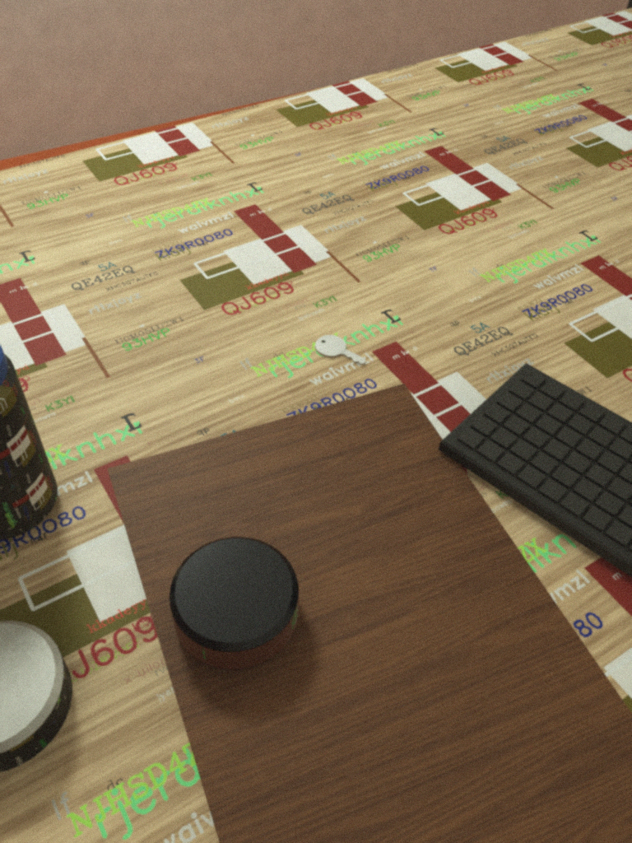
The true width of the can at (234,603) is 3 inches.
For the key at (336,348) versus the can at (234,603), the deeper object is the key.
